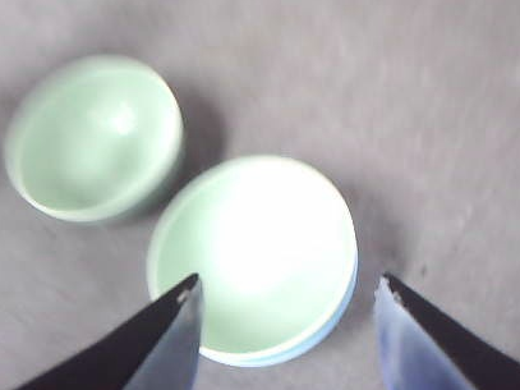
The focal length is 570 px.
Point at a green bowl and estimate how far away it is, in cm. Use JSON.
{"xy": [95, 134], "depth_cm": 48.9}
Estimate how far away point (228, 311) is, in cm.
39.4
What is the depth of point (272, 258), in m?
0.42
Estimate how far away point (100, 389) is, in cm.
8.1
